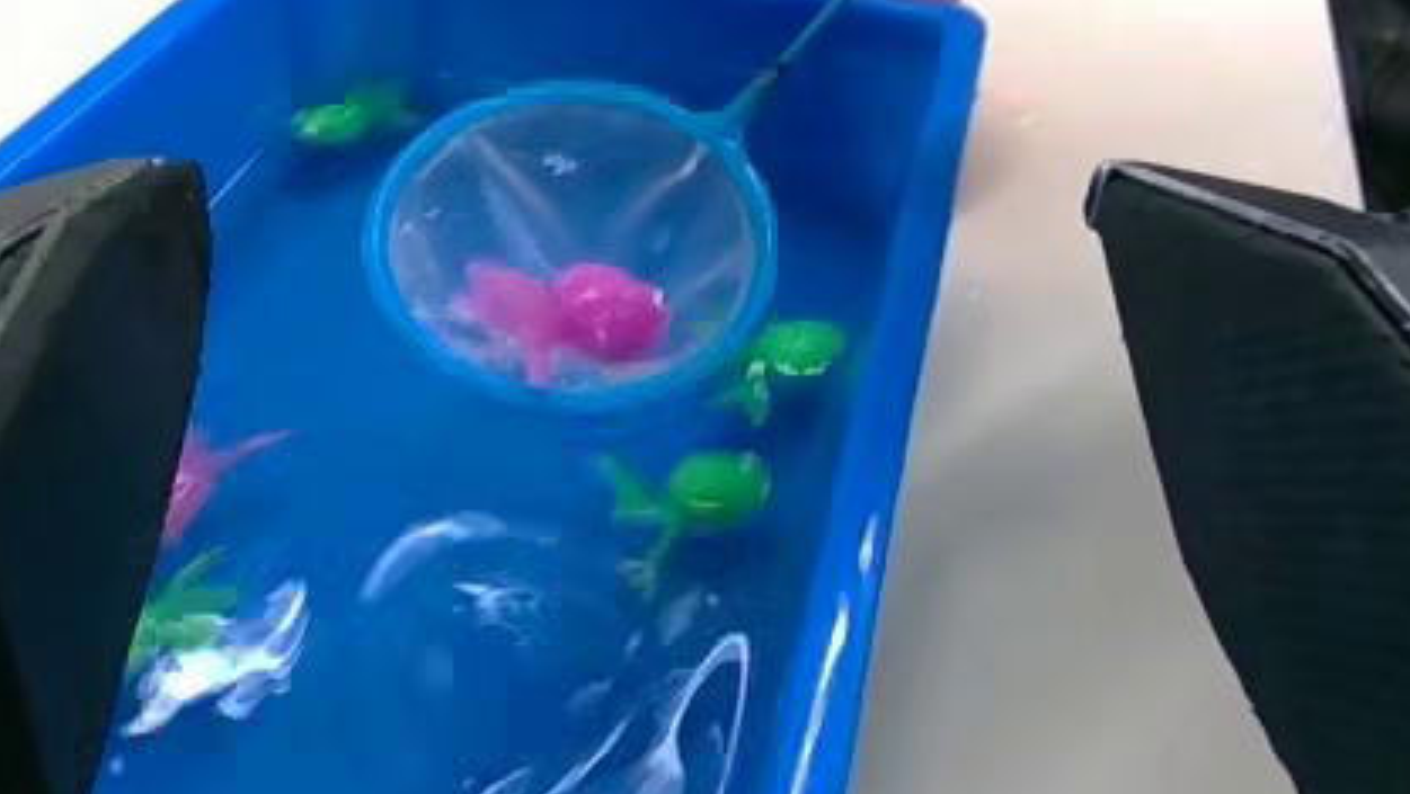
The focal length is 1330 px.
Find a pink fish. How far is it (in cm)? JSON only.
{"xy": [603, 315], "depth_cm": 27.3}
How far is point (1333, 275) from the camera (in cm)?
7.1
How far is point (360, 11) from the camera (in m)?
0.37
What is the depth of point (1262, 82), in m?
0.46
